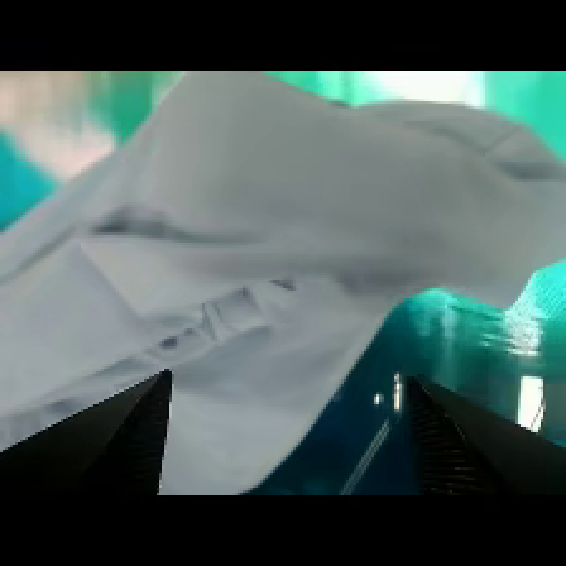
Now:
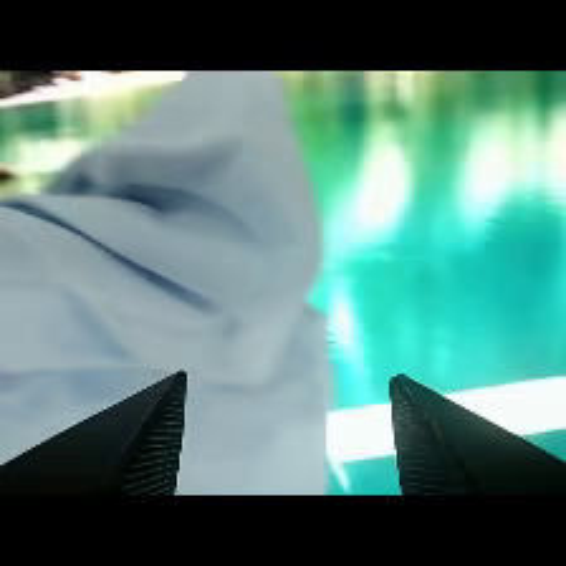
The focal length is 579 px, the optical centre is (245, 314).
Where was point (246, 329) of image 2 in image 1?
out of view
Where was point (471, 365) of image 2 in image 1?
out of view
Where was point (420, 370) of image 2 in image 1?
out of view
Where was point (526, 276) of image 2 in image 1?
out of view
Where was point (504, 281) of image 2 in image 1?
out of view
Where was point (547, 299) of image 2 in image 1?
out of view
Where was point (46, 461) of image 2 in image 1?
on the gripper
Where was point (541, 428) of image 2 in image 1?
out of view
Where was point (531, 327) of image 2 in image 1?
out of view
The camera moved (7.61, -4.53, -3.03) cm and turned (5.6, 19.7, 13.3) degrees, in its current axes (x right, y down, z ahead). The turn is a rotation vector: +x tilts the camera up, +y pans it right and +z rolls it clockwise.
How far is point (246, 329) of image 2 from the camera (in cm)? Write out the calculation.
Same point in image 1: out of view, so can't triangulate
Depth by eye ≈ 29.2 cm
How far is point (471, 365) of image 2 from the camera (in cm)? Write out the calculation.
Same point in image 1: out of view, so can't triangulate
Depth by eye ≈ 30.1 cm
